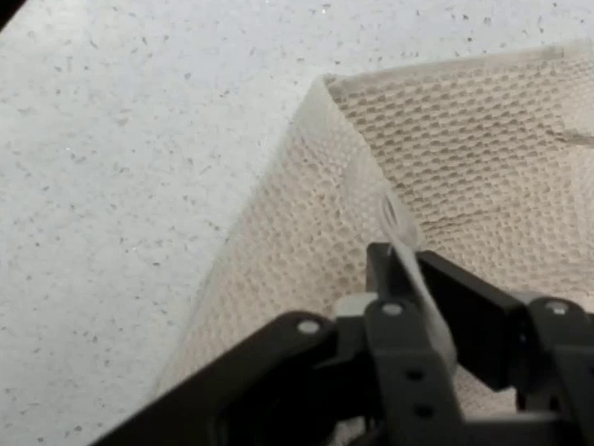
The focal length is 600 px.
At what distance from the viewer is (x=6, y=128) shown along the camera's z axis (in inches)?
9.09

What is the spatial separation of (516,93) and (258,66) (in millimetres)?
109

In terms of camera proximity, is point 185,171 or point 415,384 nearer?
point 415,384

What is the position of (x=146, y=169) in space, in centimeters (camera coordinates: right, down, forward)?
(-6.2, -2.2, 24.4)

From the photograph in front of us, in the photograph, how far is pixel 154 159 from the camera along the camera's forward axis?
24.4 cm

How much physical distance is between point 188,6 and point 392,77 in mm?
87

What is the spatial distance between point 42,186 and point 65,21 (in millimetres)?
65

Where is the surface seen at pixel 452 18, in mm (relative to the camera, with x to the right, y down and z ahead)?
(67, -89, 257)

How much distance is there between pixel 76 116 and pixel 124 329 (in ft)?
0.296

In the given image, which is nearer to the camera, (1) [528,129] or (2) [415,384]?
(2) [415,384]

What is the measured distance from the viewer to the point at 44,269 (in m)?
0.243

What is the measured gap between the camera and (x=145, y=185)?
0.245 metres

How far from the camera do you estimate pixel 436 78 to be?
0.244m

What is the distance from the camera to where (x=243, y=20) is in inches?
9.48

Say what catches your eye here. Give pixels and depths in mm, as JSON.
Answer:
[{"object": "cloth", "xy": [475, 136], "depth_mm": 247}]

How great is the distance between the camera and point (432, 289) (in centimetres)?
15.5

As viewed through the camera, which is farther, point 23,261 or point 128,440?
point 23,261

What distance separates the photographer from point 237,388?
0.101 meters
